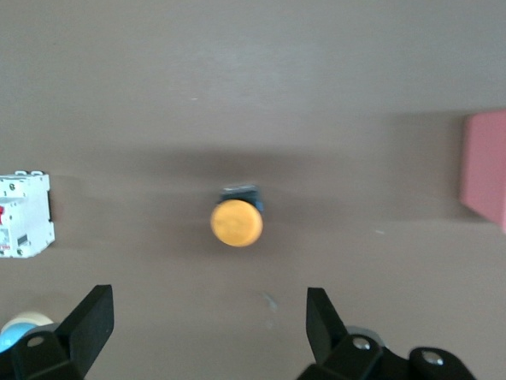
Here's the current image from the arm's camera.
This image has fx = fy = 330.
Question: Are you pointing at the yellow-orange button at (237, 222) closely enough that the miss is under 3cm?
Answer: yes

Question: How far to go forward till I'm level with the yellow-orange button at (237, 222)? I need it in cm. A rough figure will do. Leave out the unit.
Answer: 11

